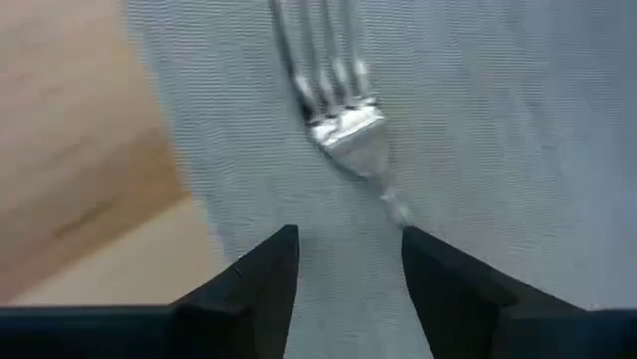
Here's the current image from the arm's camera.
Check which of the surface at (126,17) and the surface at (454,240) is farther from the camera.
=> The surface at (454,240)
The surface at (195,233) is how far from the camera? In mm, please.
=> About 105 mm
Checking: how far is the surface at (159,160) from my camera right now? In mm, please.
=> About 102 mm
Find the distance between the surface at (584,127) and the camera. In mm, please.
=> About 139 mm
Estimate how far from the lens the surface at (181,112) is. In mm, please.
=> About 103 mm
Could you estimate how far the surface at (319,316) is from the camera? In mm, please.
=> About 113 mm
